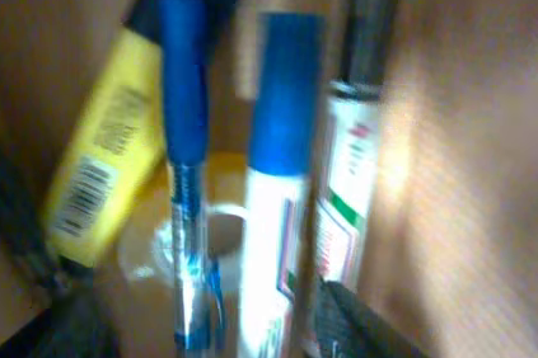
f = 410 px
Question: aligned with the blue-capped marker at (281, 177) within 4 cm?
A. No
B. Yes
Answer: B

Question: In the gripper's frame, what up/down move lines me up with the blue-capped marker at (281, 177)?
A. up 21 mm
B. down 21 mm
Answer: A

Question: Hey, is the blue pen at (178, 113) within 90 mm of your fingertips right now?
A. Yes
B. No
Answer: A

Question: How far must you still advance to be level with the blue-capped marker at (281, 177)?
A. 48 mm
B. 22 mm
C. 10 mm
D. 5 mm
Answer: B

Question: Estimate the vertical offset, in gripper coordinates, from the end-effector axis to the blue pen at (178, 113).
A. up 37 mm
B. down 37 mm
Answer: A

